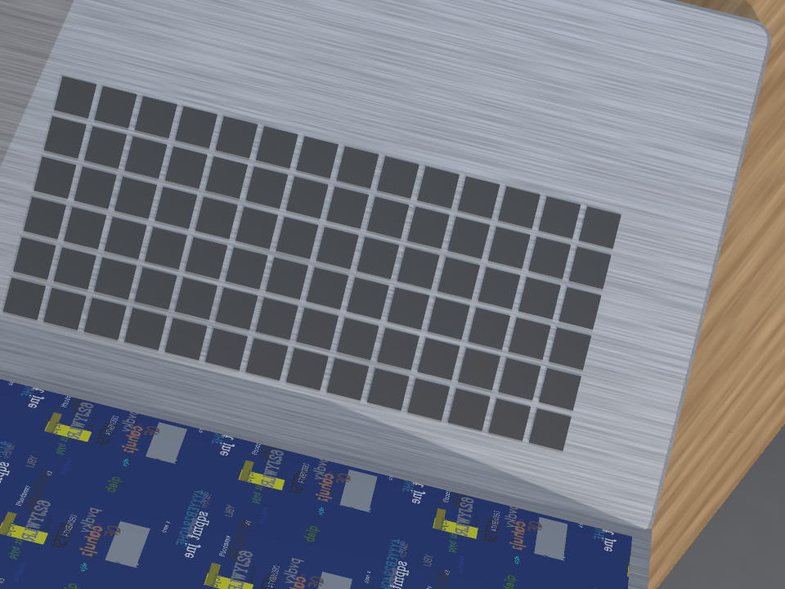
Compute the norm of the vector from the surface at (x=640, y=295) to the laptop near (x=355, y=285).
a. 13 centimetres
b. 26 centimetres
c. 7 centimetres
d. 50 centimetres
a
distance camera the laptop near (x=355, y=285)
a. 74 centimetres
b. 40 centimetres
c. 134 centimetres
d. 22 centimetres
c
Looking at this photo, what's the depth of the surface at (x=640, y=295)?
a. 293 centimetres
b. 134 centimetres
b
